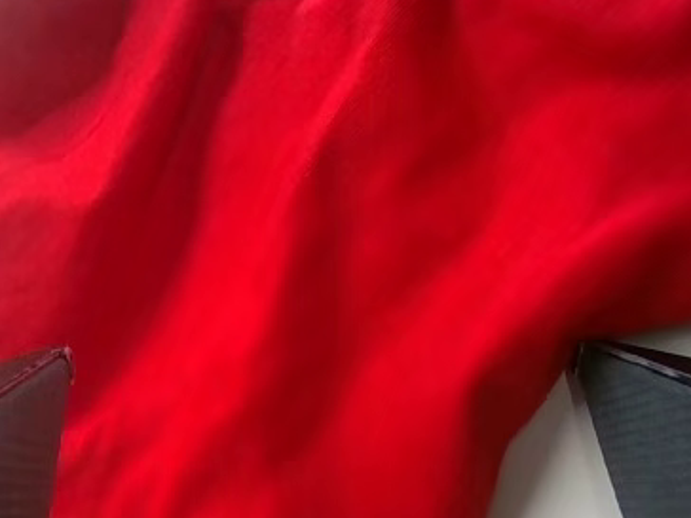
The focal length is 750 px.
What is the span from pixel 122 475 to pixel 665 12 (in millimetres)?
98

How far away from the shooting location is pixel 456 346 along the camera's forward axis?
97 millimetres

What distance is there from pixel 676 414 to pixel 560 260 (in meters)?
0.022

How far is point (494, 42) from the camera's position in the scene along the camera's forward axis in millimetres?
111

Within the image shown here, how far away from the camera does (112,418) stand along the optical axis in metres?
0.122

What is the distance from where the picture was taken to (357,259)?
109 millimetres

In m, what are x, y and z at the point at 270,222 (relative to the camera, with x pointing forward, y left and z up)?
(0.119, 0.012, 0.006)

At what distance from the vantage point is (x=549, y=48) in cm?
10.6

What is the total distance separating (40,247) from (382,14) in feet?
0.230

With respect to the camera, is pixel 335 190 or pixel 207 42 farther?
pixel 207 42

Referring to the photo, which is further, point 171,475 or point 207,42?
point 207,42

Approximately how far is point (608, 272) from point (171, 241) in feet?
0.254

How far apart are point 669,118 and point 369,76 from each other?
0.134ft

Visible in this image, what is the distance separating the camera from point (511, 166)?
0.106m

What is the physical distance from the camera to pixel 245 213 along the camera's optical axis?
131mm

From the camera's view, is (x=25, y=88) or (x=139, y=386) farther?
(x=25, y=88)

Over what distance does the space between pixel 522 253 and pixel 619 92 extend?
2.4 cm

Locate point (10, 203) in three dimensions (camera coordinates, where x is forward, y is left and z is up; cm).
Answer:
(13.1, 6.1, 1.0)

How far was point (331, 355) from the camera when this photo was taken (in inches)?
4.17

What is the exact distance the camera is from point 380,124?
112 millimetres

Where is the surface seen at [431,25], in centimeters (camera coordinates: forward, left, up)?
(11.5, -1.2, 3.4)
